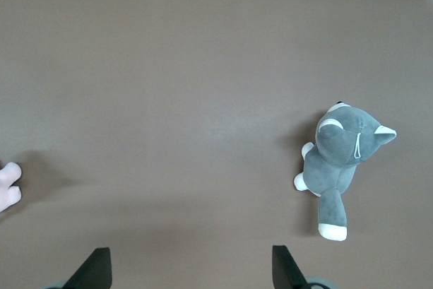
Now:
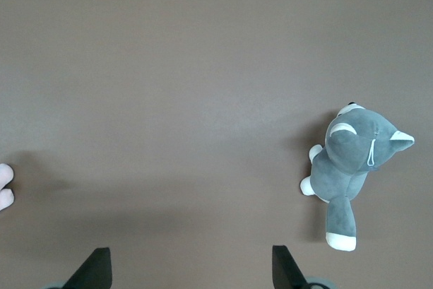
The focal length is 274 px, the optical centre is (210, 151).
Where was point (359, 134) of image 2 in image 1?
[345, 129]
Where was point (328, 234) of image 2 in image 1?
[320, 225]
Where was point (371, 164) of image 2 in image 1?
[357, 156]
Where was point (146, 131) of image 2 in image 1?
[147, 130]
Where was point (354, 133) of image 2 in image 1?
[341, 127]
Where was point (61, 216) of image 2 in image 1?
[65, 212]
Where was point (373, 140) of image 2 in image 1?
[358, 134]
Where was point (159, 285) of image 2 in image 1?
[160, 279]
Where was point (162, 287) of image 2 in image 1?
[162, 281]
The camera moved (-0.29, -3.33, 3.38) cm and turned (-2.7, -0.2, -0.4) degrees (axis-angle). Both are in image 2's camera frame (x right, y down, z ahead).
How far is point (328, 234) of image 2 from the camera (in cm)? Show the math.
Same point in image 1: (320, 225)
Lens distortion: small
Without the rotation = (320, 225) rotated by (2.7, 0.2, 0.4) degrees = (319, 212)
Parallax in y = 212 − 234 = -22 px
Pixels from centre = 212 − 151 = 61 px
Depth = (focal length × move down − pixels from centre × move ahead) / parallax = (274 × (-3.33) − 61 × 3.38) / (-22) = (-912.42 − 206.18) / (-22) = -1118.6 / (-22) = 50.8 cm
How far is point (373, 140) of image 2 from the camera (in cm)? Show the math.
Same point in image 1: (358, 134)
Lens distortion: small
Without the rotation = (358, 134) rotated by (2.7, 0.2, 0.4) degrees = (360, 122)
Parallax in y = 122 − 140 = -18 px
Pixels from centre = 122 − 151 = -29 px
Depth = (focal length × move down − pixels from centre × move ahead) / parallax = (274 × (-3.33) − (-29) × 3.38) / (-18) = (-912.42 − (-98.02)) / (-18) = -814.4 / (-18) = 45.2 cm
